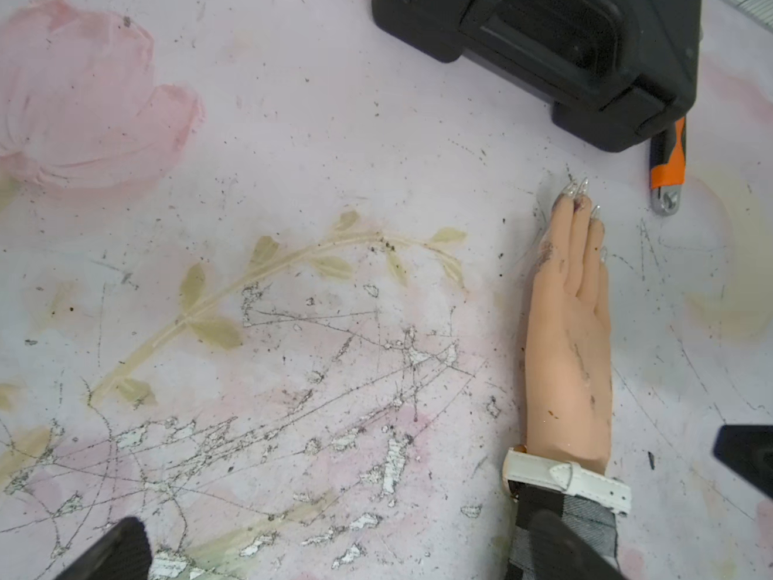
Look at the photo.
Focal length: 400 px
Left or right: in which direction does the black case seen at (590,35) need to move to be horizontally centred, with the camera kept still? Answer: left
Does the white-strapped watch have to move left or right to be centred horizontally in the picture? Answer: left
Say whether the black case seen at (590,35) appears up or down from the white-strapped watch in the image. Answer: up
